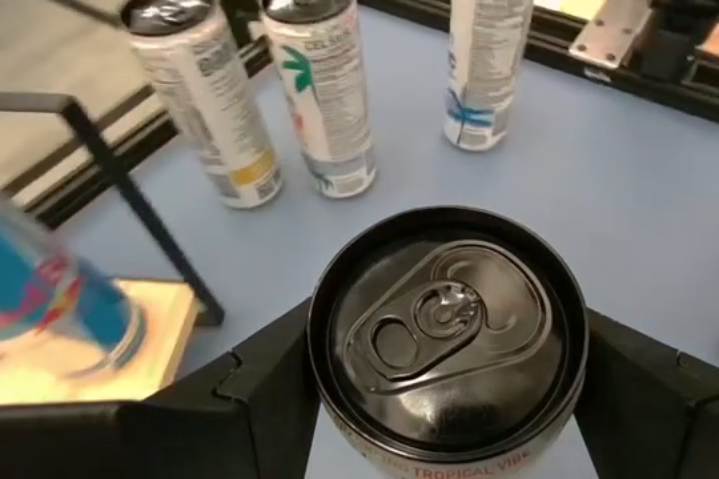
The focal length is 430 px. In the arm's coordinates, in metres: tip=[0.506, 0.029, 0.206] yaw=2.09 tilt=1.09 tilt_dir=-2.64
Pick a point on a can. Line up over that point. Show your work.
Can: at (446, 349)
Where the gripper would land: (440, 318)
Gap right in the picture ≈ -0.001 m
Gap up in the picture ≈ -0.018 m
Picture right, in the arm's axes = (cos(yaw), sin(yaw)) = (cos(2.09), sin(2.09)) = (-0.496, 0.868)
Picture up, in the arm's axes = (-sin(yaw), cos(yaw)) = (-0.868, -0.496)
Move = gap right × picture right + gap up × picture up = -0.001 × (-0.496, 0.868) + (-0.018) × (-0.868, -0.496) = (0.016, 0.008) m
Target = tip + move = (0.506, 0.029) + (0.016, 0.008) = (0.522, 0.037) m
Length of the move = √(0.016² + 0.008²) = 0.018 m
Lined up already (within 0.02 m)? 0.018 < 0.02, so yes
